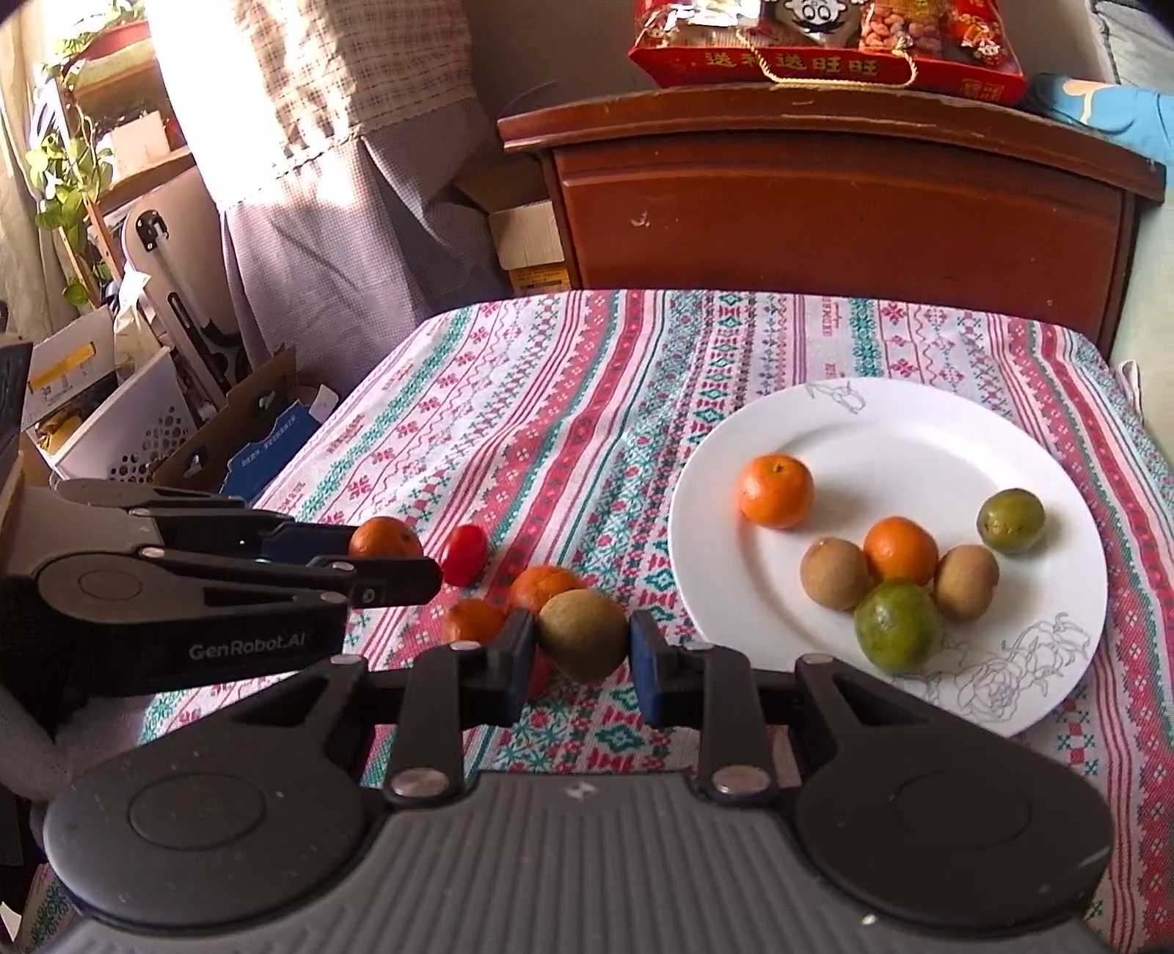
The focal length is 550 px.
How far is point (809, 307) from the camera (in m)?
0.338
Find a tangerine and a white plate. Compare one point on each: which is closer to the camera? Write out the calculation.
Tangerine: pixel (776, 488), depth ~ 21.1 cm
White plate: pixel (882, 445), depth ~ 24.3 cm
Compare the depths: 21.1 < 24.3
Closer to the camera: tangerine
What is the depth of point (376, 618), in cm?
23.8
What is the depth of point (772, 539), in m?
0.219
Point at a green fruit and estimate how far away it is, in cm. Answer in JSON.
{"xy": [899, 627], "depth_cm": 15.0}
